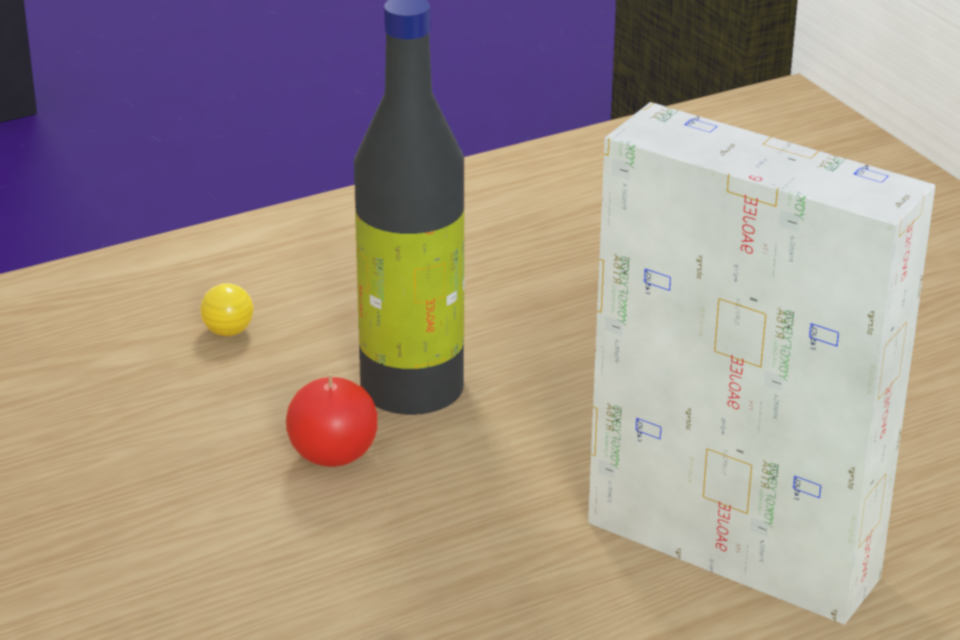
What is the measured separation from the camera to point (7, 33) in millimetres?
3288

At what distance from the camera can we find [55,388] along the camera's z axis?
61.44 inches

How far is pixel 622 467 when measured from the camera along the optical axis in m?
1.39

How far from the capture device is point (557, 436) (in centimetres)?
151.4

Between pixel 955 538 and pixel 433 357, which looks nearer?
pixel 955 538

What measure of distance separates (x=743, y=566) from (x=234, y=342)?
451 mm

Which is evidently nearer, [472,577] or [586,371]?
[472,577]

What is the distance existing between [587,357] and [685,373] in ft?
0.92

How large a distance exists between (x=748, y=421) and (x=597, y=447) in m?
0.12

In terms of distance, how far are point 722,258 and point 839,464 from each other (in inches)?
5.70

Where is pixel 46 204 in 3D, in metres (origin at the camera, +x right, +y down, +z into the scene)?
(-0.636, -0.169, 3.144)

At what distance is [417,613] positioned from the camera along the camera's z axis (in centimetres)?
135.3

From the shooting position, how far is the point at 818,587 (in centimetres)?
134.3

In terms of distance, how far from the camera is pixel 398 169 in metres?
1.43

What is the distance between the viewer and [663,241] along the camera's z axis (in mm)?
1285

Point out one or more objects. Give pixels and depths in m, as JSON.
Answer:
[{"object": "box", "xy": [753, 354], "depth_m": 1.287}]

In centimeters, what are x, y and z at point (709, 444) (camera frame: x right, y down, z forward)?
(14.3, 7.8, 133.9)

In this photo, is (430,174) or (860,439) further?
(430,174)
